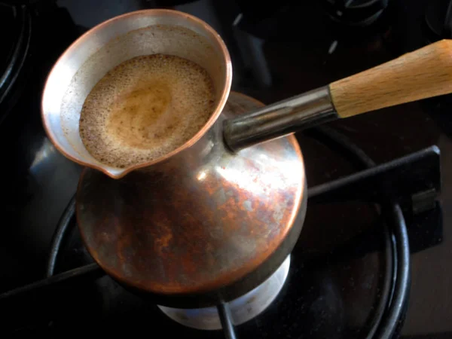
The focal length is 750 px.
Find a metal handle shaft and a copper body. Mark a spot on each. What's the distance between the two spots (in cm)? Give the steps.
Metal handle shaft: at (279, 120), depth ≈ 27.4 cm
Copper body: at (184, 188), depth ≈ 27.9 cm
Gap in the image plane ≈ 4.3 cm
Depth gap = 27.9 - 27.4 = 0.5 cm
Straight-line distance = √(gap in the image plane² + depth gap²) = √(4.3² + 0.5²) = 4.3 cm
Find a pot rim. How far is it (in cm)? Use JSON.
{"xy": [187, 143], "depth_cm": 25.4}
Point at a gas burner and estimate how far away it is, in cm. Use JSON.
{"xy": [236, 305], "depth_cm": 34.3}
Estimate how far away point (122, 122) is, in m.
0.288
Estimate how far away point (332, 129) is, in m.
0.390
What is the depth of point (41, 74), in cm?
44.1
